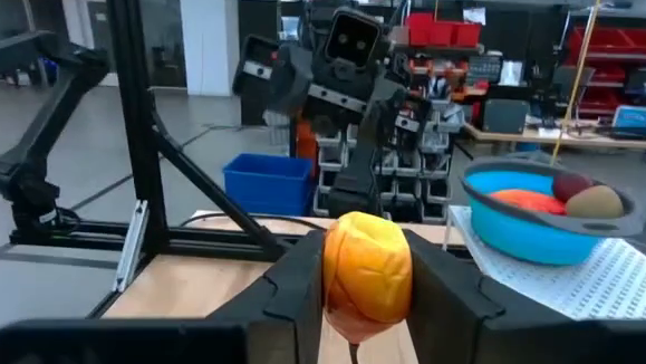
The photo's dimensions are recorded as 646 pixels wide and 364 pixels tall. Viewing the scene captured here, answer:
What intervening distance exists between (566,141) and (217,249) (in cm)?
206.6

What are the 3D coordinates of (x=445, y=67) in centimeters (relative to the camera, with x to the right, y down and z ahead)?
(69.2, -64.6, 203.3)

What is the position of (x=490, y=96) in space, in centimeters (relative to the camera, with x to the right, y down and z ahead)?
(95.4, -48.7, 205.3)

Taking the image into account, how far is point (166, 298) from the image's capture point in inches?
21.66

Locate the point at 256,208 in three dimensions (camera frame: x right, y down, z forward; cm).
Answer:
(-42.6, 16.7, 229.7)

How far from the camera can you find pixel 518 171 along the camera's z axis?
53.4cm

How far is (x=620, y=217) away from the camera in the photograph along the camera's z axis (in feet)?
1.258

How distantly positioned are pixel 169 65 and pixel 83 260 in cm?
385.3

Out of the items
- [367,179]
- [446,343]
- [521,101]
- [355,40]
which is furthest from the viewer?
[521,101]

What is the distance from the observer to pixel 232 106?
504.3cm

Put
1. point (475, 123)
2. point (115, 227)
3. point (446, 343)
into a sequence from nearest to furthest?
1. point (446, 343)
2. point (115, 227)
3. point (475, 123)

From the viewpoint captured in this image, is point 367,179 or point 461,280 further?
point 367,179

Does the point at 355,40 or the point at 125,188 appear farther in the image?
the point at 125,188

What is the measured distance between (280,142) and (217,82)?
8.955 ft

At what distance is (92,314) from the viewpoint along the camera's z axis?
0.513 meters

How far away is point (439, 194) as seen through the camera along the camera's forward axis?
7.522 feet

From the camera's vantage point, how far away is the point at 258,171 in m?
2.479

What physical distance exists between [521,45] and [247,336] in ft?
16.411

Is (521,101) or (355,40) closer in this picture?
(355,40)

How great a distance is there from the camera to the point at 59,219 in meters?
0.702

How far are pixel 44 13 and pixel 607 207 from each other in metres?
6.509

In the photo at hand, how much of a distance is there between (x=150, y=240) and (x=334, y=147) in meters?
1.633

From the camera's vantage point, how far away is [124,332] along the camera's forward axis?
35 millimetres
